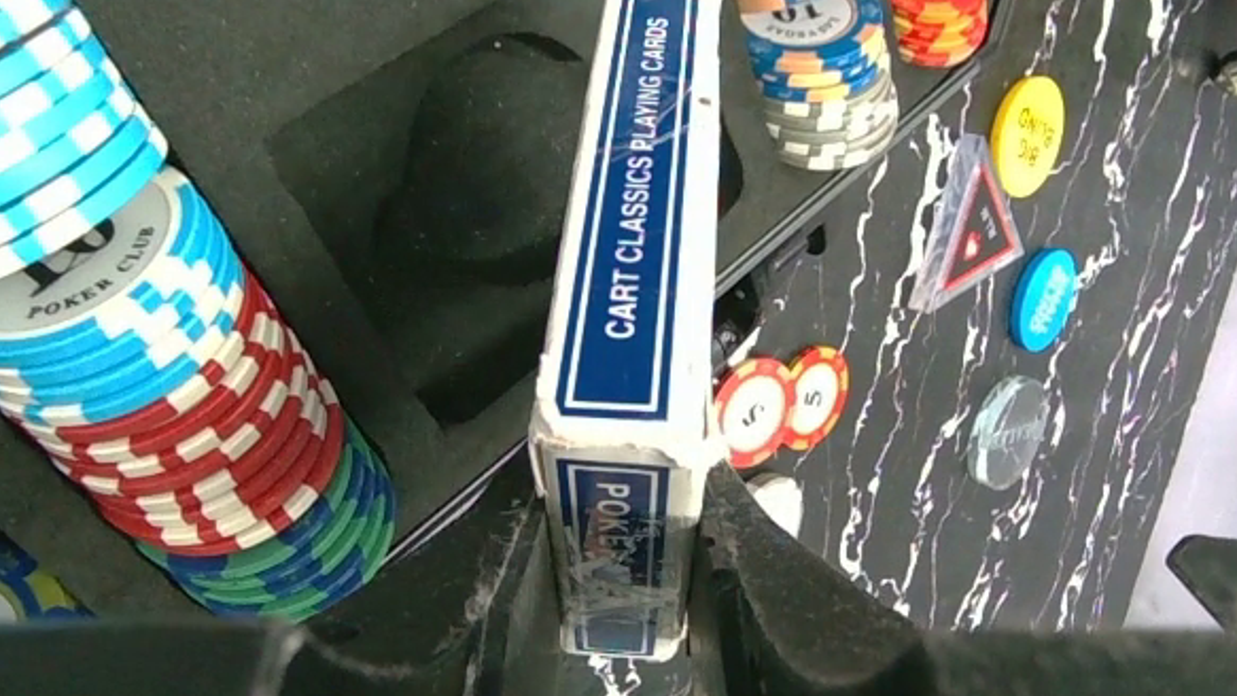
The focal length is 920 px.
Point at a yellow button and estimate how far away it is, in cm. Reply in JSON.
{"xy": [1032, 115], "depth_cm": 38.2}
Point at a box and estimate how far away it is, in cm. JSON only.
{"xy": [624, 450], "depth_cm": 9.7}
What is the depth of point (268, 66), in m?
0.141
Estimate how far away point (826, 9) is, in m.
0.200
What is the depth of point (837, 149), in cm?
21.7
